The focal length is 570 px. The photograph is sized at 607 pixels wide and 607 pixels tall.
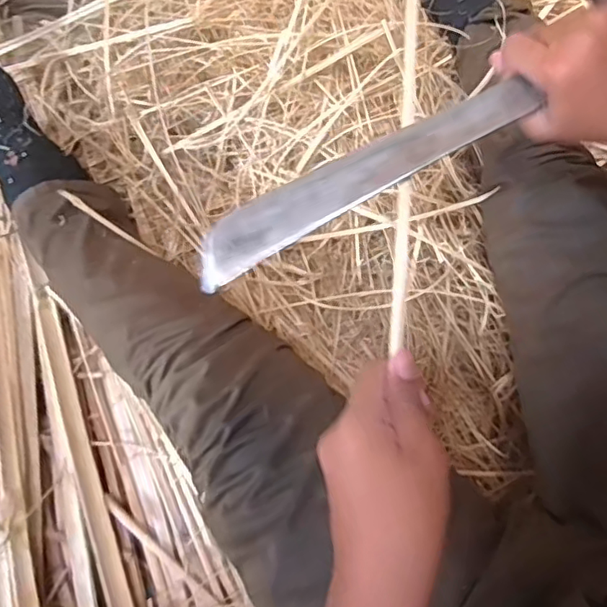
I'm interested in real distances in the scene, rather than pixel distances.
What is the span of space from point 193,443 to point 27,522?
0.311 meters

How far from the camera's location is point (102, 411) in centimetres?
77.8

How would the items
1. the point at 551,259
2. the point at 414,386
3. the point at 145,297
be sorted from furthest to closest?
the point at 145,297
the point at 551,259
the point at 414,386

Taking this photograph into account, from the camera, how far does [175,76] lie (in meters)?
0.726

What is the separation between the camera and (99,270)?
634 millimetres

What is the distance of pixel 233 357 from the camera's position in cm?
53.8

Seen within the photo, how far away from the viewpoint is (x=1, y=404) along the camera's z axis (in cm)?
74.5

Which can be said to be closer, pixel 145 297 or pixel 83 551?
pixel 145 297

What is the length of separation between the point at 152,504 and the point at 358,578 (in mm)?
497

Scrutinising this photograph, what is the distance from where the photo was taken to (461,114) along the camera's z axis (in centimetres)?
36.9

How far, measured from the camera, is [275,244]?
35.4 cm

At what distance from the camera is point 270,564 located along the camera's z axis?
464 mm

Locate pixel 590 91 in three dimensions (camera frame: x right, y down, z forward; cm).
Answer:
(19.2, -14.3, 33.7)

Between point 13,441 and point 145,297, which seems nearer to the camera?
point 145,297

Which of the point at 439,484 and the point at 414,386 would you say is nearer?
the point at 439,484

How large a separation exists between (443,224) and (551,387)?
0.224 m

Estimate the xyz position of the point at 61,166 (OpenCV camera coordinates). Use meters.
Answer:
(-0.293, -0.182, 0.742)

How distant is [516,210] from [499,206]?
1.9 centimetres

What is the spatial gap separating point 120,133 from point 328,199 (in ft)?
1.516

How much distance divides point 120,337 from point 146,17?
16.69 inches

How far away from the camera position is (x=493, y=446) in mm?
648

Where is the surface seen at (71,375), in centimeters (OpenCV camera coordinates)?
(-27.4, 7.4, 77.6)

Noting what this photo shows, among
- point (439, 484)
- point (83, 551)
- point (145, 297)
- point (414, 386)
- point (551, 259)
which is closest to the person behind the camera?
point (439, 484)
